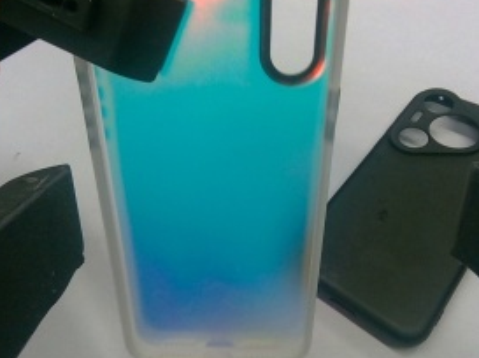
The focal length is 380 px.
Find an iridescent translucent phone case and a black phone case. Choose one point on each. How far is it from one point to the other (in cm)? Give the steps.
Iridescent translucent phone case: pixel (213, 136), depth ≈ 11.4 cm
Black phone case: pixel (392, 272), depth ≈ 18.9 cm
Gap in the image plane ≈ 10.2 cm
Depth gap = 18.9 - 11.4 = 7.5 cm
Distance = sqrt(gap in the image plane^2 + depth gap^2) = sqrt(10.2^2 + 7.5^2) = 12.7 cm
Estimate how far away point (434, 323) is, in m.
0.175
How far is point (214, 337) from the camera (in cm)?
15.0
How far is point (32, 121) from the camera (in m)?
0.333
